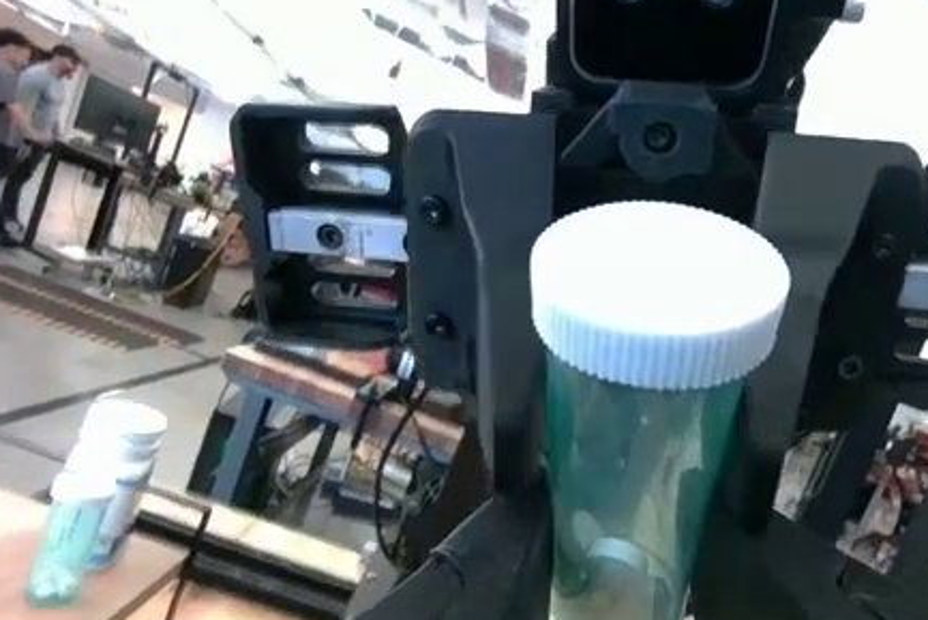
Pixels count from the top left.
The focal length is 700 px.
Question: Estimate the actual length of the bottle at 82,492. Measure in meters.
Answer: ~0.07 meters

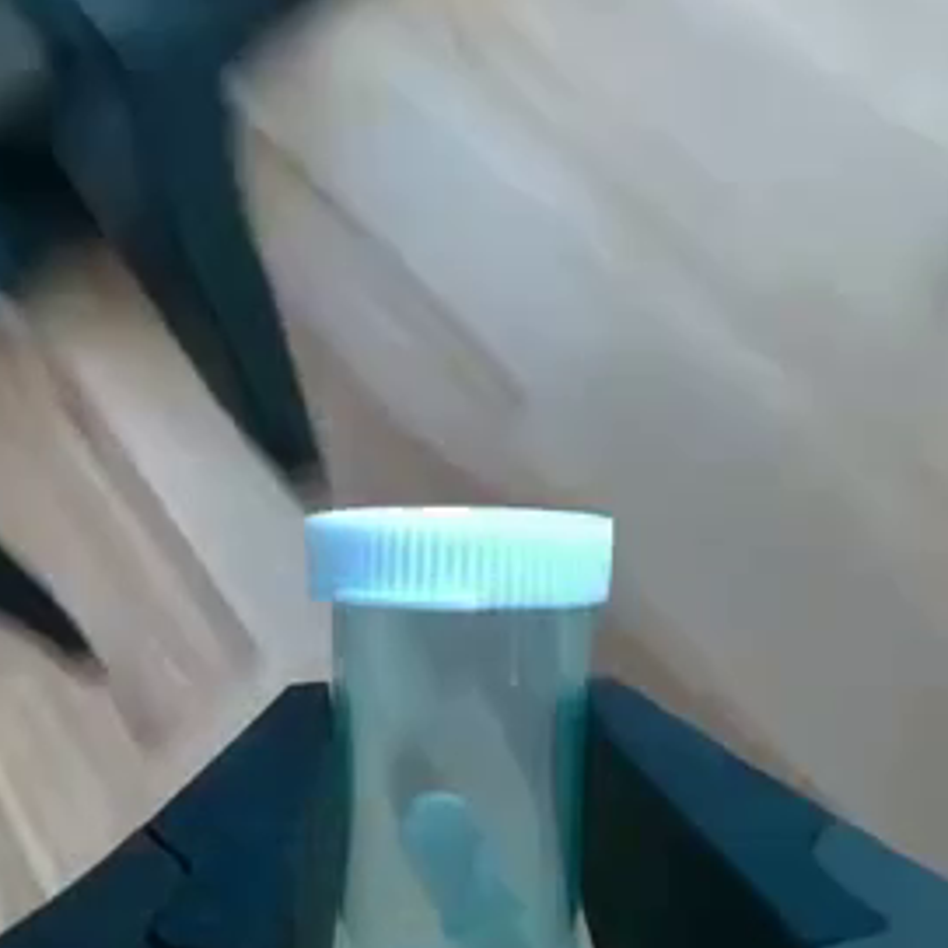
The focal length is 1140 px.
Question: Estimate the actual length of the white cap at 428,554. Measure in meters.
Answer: ~0.03 meters

